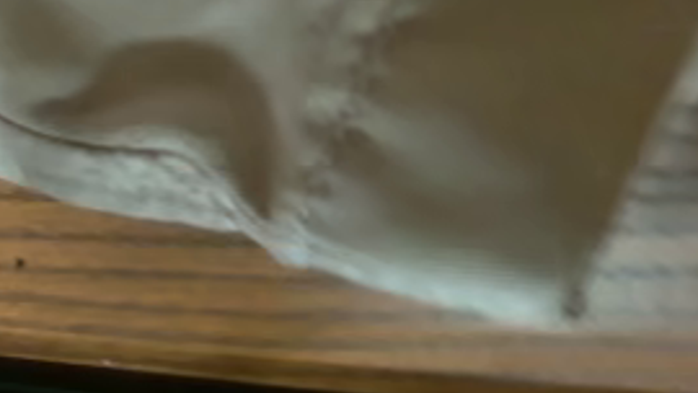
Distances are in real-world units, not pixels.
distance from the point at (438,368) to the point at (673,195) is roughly 6 cm
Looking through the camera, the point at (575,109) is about 9 cm away.
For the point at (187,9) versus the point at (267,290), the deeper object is the point at (267,290).
